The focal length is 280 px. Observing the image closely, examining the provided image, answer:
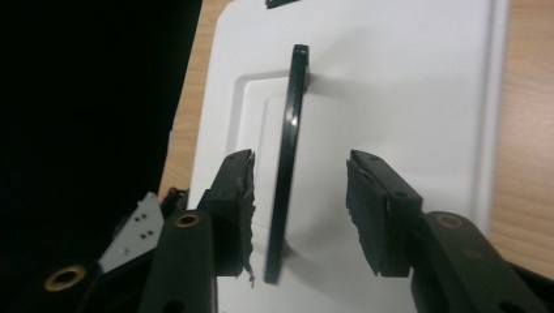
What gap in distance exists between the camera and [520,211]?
8.15 inches

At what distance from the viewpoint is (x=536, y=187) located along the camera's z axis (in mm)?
203

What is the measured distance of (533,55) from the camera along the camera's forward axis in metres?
0.21

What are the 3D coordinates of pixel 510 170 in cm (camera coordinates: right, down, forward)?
(17.7, 1.0, 21.2)

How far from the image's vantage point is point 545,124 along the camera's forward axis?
0.667 ft

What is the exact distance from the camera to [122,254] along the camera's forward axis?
0.26 m

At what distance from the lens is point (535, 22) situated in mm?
212

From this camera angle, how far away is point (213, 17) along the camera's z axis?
42.7 cm

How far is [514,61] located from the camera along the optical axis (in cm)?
21.7

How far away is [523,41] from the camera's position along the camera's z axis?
0.21 metres

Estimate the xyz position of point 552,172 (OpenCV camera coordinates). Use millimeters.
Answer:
(195, 11, 199)
